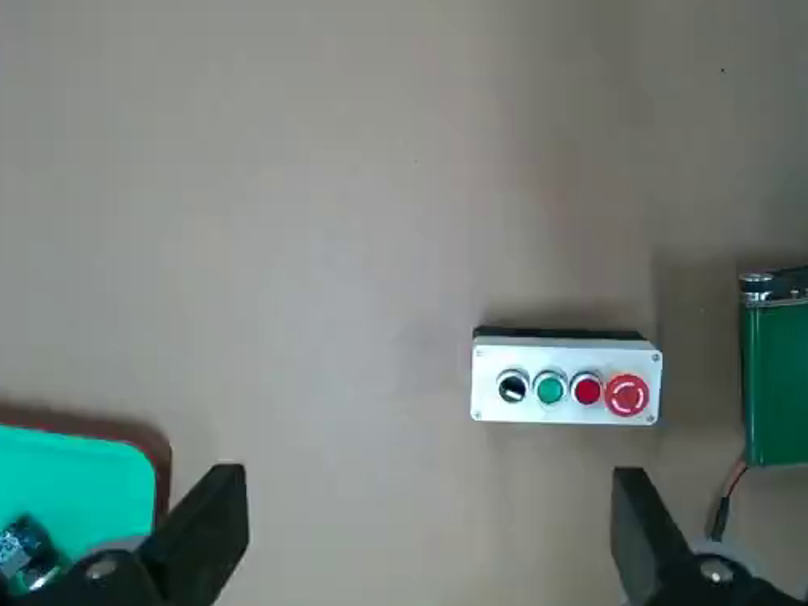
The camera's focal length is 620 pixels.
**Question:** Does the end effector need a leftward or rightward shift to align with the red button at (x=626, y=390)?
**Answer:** Right.

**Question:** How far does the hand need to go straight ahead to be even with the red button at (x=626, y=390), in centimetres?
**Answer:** 37.6 centimetres.

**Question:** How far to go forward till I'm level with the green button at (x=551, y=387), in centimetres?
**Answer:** 38.4 centimetres.

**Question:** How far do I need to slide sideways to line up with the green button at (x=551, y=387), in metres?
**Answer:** 0.076 metres right.

